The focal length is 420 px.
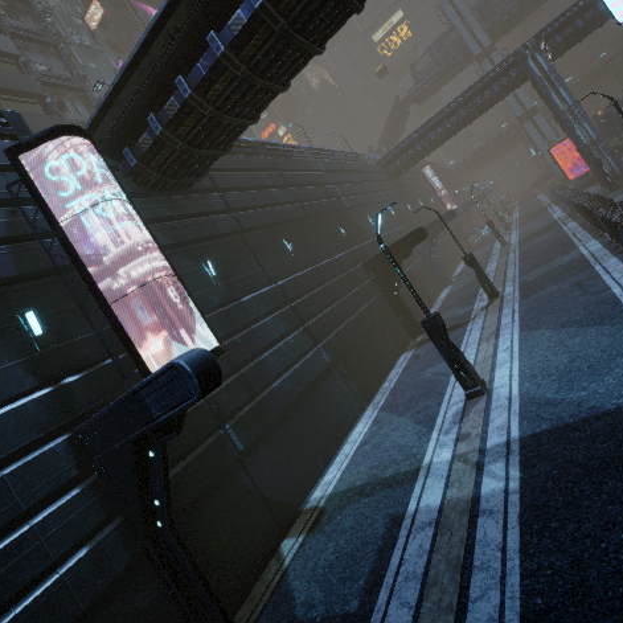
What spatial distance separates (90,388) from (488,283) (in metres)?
18.5

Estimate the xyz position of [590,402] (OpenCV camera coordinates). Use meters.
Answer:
(5.37, 1.76, 8.82)

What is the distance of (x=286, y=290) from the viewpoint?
1609cm

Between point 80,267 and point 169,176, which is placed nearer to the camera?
point 80,267

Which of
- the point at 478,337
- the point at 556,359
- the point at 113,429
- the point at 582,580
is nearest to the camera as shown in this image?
the point at 582,580

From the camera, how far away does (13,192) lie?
9078 mm

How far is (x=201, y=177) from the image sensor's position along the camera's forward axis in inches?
546

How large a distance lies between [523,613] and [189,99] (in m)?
11.8

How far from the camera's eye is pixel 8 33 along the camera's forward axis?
25464 mm

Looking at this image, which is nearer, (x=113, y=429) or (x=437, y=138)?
(x=113, y=429)

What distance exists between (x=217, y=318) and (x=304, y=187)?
1303cm

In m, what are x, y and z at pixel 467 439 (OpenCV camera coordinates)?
(3.50, 2.91, 10.08)

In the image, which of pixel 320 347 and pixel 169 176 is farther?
pixel 320 347

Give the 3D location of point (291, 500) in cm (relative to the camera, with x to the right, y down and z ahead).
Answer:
(-59, 511, 1154)

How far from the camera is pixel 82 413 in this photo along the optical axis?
26.3 feet

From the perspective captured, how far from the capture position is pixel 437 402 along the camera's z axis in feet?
43.4

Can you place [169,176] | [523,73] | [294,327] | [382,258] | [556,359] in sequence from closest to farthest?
[556,359] → [169,176] → [294,327] → [382,258] → [523,73]

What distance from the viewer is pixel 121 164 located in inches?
474

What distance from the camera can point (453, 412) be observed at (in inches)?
472

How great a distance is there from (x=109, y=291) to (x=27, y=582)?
613cm

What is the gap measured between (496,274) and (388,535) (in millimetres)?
21967

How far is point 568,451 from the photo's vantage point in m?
7.82

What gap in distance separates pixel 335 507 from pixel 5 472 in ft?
23.8
